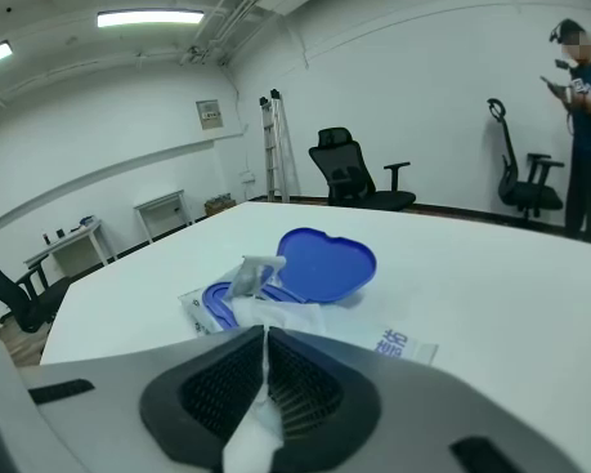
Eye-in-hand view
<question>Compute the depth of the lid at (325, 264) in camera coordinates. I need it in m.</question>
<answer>0.19 metres</answer>
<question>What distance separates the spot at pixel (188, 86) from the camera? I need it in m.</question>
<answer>2.56 metres</answer>
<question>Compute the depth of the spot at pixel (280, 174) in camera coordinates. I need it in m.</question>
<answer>2.99 metres</answer>
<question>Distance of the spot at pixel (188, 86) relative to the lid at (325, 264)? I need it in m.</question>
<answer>3.98 metres</answer>
